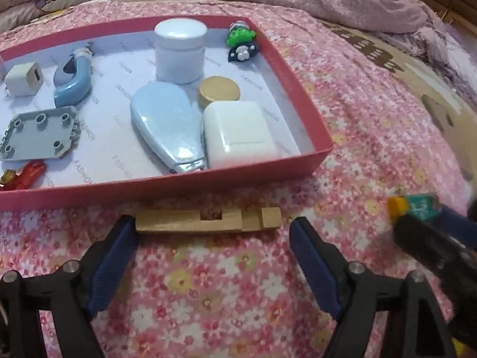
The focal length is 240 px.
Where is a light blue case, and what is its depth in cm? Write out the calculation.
Location: (163, 115)
Endpoints: (147, 143), (197, 112)
Span in pixels = √((197 - 147)² + (143 - 112)²) = 59 px
Physical span ≈ 3.8 cm
Depth = focal length × physical span / span in pixels = 240 × 3.8 / 59 = 15.5 cm
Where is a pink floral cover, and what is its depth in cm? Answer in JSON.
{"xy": [203, 313], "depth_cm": 9.8}
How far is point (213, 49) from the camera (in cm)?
21.9
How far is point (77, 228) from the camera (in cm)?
11.1
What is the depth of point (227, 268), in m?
0.112
